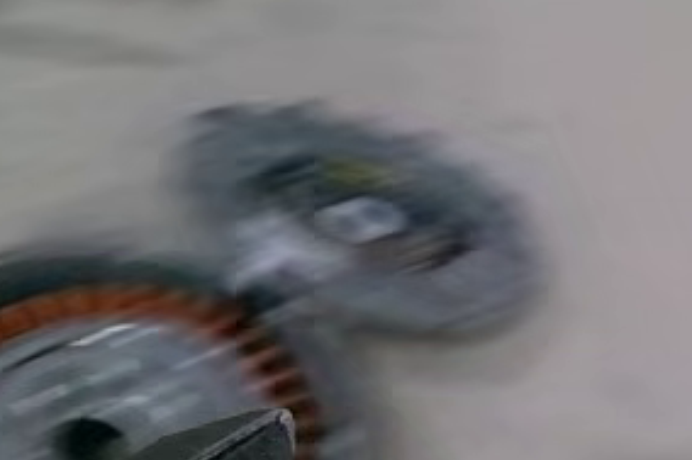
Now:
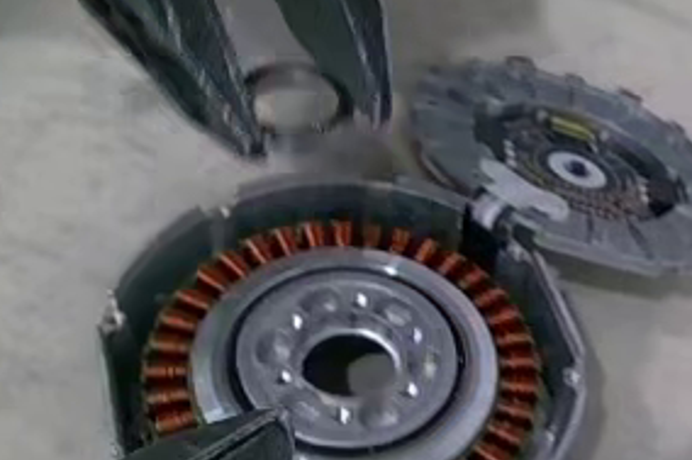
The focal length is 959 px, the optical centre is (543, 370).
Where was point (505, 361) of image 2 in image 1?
hidden
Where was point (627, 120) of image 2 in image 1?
[411, 168]
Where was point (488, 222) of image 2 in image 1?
[255, 282]
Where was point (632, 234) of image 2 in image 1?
[416, 286]
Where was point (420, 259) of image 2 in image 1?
[189, 320]
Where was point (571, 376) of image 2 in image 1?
[345, 439]
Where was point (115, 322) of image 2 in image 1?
out of view
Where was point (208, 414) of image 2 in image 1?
out of view
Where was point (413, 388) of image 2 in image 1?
out of view
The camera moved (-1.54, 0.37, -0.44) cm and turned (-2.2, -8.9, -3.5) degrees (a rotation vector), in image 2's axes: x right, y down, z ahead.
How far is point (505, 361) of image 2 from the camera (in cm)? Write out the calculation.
Match in image 1: hidden, so can't triangulate
Estimated depth ≈ 19.6 cm
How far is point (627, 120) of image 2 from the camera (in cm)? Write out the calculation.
Match in image 1: (411, 168)
Lens distortion: small
Without the rotation = (411, 168) rotated by (2.2, 8.9, 3.5) degrees = (574, 128)
Parallax in x = 574 - 627 = -53 px
Pixels from centre = 574 - 543 = 31 px
Depth = (focal length · move right - pixels from centre · move ahead) / parallax = (959 · (-1.54) - 31 · (-0.44)) / (-53) = (-1476.86 - (-13.64)) / (-53) = -1463.22 / (-53) = 27.6 cm
